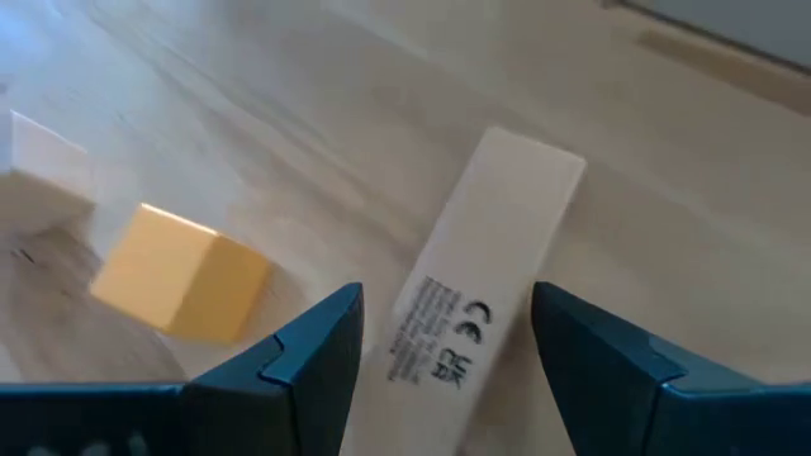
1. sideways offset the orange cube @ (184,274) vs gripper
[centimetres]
It's 7.1 cm left.
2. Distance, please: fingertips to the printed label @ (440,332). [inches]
About 0.4 in.
